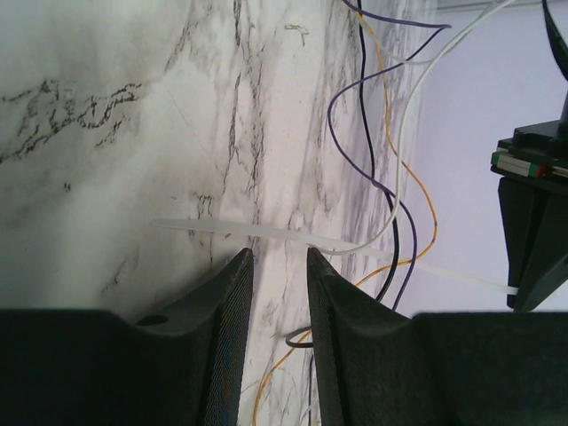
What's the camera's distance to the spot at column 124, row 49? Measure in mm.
~90 millimetres.
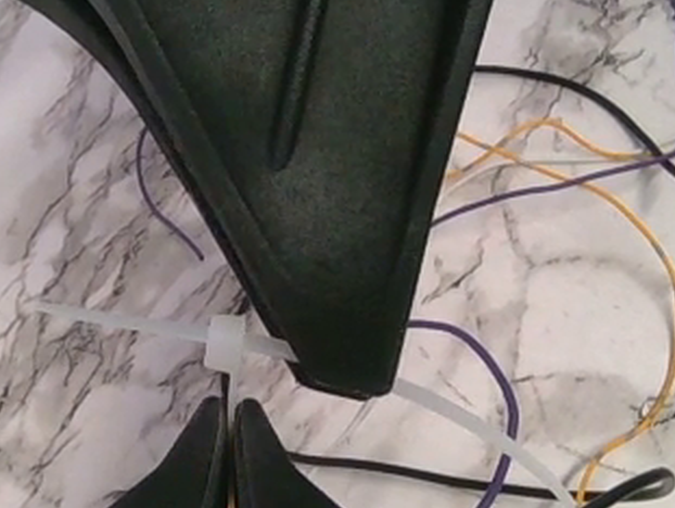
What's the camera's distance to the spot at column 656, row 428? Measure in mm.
~232 millimetres.
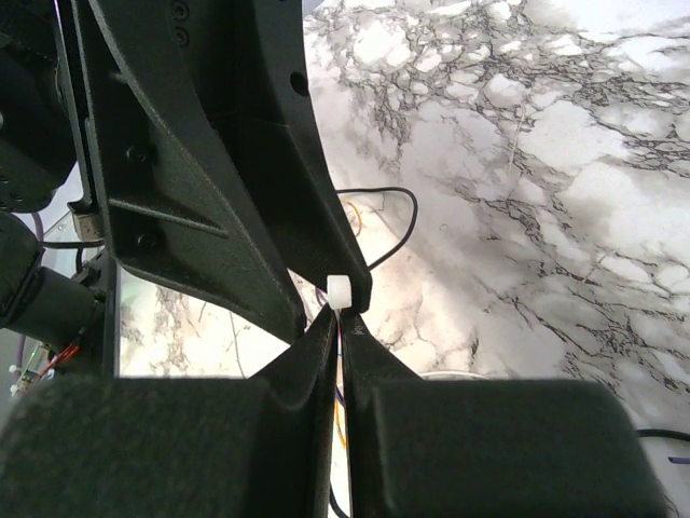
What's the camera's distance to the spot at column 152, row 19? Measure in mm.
~101 millimetres.
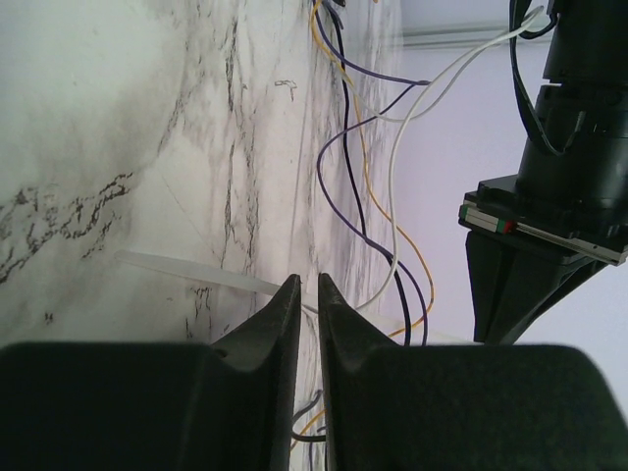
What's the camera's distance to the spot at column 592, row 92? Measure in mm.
~176 millimetres.
